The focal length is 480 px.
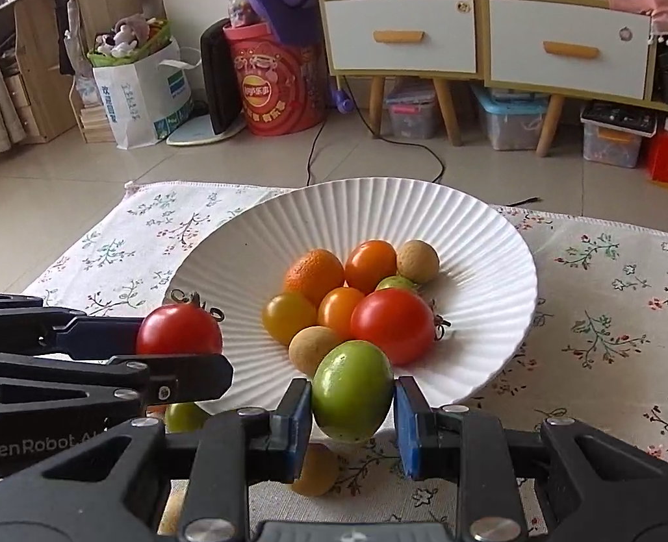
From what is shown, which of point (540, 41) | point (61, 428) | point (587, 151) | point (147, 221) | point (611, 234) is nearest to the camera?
point (61, 428)

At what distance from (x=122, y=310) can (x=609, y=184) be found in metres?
1.017

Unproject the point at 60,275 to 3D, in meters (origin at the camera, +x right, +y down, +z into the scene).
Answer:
(-0.248, 0.003, 0.388)

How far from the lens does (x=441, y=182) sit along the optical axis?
40.93 inches

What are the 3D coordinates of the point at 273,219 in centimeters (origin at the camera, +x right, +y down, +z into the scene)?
(-4.2, -3.6, 33.0)

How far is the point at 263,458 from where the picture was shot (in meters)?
0.092

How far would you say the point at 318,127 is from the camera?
1.345 metres

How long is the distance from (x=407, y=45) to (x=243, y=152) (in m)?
0.549

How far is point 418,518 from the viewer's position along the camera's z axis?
185 millimetres

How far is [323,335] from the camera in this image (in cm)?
23.4

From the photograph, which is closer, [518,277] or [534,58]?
[518,277]

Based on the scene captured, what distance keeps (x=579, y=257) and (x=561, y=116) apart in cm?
90.5

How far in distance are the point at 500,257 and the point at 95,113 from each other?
67.85 inches

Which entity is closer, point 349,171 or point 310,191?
point 310,191

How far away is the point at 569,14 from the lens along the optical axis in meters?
0.809

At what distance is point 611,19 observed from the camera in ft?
2.535

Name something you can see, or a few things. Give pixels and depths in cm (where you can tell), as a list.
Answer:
- tan fruit (315, 470)
- green fruit (353, 392): 13.0 cm

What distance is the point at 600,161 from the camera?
3.323 feet
